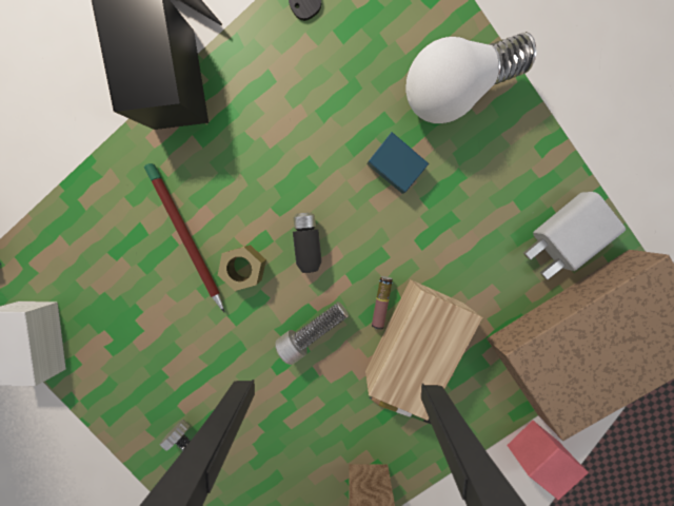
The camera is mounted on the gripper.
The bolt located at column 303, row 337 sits 24 centimetres from the camera.
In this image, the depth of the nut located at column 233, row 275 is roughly 24 centimetres.
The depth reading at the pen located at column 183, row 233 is 24 centimetres.
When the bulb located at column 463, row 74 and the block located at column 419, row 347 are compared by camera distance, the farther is the block.
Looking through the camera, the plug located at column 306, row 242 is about 23 centimetres away.
